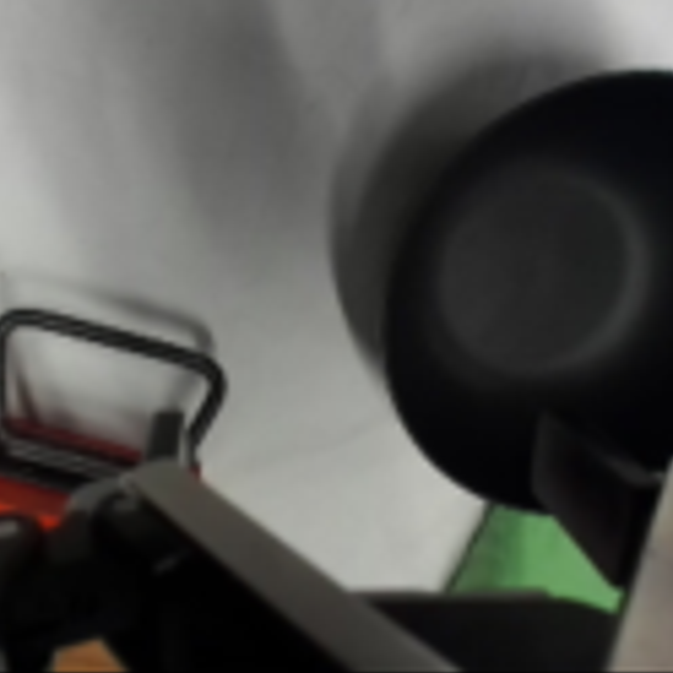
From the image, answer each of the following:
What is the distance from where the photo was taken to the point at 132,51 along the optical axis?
0.266 metres

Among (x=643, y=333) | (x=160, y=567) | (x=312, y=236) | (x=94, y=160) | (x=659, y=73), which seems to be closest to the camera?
(x=160, y=567)

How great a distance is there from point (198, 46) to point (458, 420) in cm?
20.2

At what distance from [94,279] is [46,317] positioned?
28mm

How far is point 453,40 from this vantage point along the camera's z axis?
0.293m

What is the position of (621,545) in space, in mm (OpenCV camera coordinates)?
(51, 38, 129)

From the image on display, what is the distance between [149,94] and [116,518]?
223 mm

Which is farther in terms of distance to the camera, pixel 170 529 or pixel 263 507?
pixel 263 507

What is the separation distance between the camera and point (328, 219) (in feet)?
1.000

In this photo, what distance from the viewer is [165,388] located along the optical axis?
31.3 cm

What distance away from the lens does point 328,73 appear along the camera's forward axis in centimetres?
28.6

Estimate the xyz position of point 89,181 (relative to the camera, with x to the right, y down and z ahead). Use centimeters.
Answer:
(-10.9, -6.9, 27.8)

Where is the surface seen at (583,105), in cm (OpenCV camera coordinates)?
(9.3, -8.9, 27.3)

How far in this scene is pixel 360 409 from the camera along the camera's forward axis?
0.338 metres

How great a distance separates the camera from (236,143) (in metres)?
0.286

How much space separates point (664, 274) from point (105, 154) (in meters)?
0.262

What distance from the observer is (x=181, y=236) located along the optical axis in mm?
293

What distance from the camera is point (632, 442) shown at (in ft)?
1.072

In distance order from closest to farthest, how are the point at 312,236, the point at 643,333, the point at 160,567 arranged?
the point at 160,567 < the point at 312,236 < the point at 643,333

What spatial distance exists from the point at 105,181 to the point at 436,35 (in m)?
0.156

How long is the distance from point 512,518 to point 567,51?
22.0cm

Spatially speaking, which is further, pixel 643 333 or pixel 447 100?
pixel 643 333

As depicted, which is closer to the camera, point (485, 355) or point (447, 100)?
point (447, 100)
